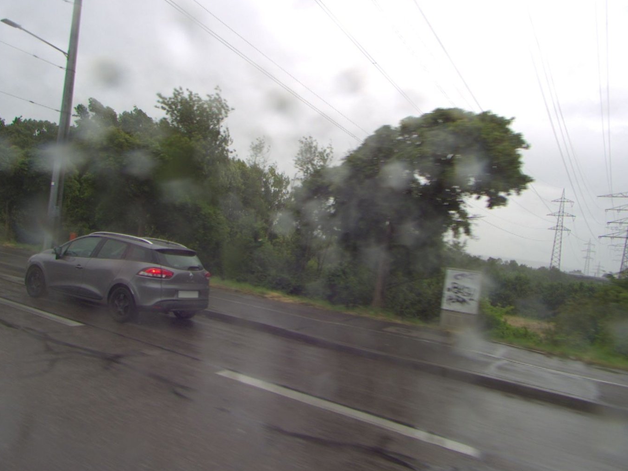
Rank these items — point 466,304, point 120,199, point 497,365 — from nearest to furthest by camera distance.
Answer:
point 497,365 → point 466,304 → point 120,199

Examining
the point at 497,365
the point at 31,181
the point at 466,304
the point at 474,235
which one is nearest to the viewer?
the point at 497,365

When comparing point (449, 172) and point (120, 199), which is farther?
point (120, 199)

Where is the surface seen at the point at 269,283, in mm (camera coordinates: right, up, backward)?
(-1608, -1677, -16309)

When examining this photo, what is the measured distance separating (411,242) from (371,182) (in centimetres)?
180

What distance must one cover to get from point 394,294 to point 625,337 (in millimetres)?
7433

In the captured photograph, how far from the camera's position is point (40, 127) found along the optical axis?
50.3m

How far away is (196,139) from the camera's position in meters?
18.1

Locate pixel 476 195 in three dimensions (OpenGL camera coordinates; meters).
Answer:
(3.89, 0.93, -11.26)

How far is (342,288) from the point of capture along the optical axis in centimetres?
1562

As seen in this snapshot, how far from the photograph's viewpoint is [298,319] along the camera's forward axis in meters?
10.0

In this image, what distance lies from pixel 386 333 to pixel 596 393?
3.67 metres

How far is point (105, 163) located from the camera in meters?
14.0

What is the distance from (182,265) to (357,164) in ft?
15.8

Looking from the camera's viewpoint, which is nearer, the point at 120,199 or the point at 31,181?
the point at 120,199

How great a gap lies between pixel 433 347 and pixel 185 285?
462cm

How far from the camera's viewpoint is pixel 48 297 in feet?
28.0

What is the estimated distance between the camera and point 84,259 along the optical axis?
825cm

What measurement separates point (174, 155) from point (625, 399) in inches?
501

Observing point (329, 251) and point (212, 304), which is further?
point (329, 251)

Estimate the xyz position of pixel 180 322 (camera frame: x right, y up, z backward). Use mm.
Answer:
(-2370, -1497, -7952)

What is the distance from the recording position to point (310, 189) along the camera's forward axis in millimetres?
12629

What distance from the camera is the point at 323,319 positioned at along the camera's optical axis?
10.3 m
